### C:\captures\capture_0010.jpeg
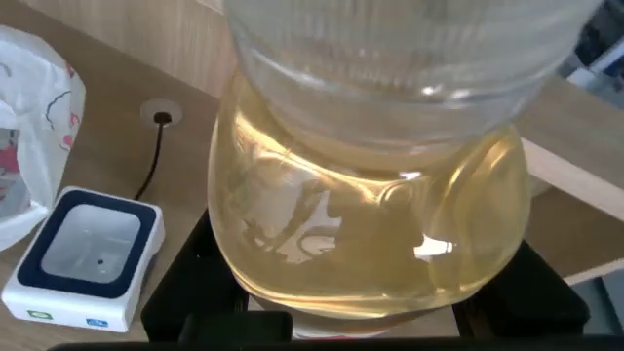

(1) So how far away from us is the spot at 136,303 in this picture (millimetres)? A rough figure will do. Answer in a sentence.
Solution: It's about 288 millimetres away.
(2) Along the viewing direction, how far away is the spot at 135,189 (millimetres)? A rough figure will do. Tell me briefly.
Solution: 386 millimetres.
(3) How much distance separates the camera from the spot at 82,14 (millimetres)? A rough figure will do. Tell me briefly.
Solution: Roughly 503 millimetres from the viewpoint.
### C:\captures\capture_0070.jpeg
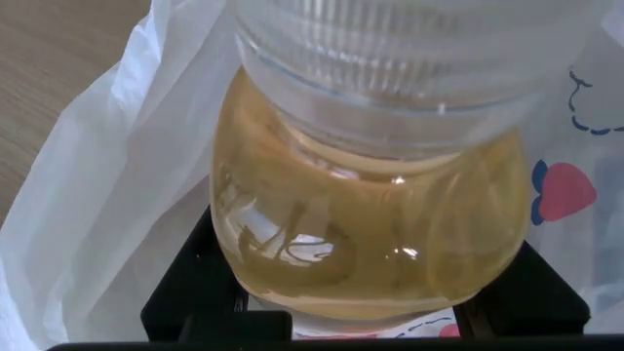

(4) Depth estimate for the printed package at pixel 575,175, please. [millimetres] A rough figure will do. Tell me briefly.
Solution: Somewhere near 147 millimetres.
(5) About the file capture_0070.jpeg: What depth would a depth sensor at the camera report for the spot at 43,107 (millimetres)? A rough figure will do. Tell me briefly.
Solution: Around 269 millimetres.
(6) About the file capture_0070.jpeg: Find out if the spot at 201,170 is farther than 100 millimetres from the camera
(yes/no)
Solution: Yes.
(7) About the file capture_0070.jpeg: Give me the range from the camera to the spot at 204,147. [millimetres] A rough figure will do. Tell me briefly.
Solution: About 189 millimetres from the camera.
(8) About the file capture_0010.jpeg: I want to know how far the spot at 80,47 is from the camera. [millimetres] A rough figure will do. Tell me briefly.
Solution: 496 millimetres.
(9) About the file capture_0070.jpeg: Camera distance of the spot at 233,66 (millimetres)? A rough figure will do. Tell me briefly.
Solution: Around 192 millimetres.
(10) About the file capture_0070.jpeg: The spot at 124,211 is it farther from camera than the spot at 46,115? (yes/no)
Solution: No.
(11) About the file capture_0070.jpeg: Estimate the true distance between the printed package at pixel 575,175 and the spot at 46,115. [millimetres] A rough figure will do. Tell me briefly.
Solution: Around 373 millimetres, point to point.
